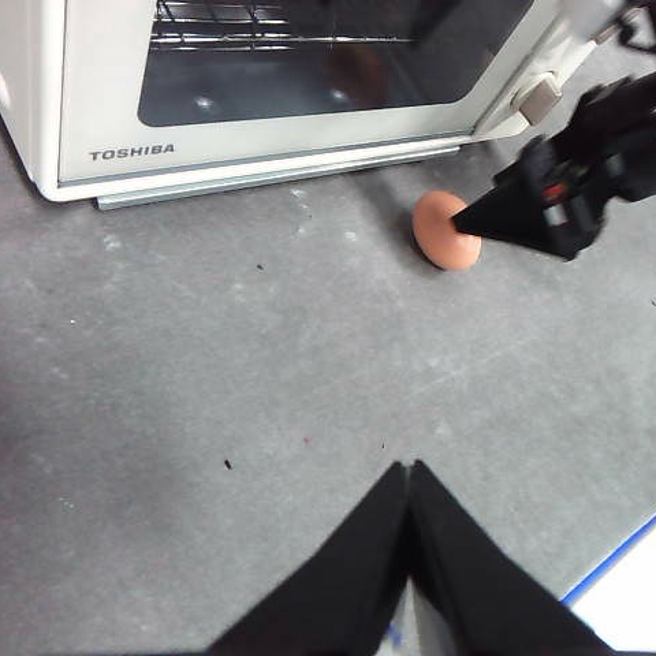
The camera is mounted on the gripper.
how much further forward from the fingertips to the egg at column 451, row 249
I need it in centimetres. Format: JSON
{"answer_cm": 31.4}
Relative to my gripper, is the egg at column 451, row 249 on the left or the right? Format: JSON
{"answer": "right"}
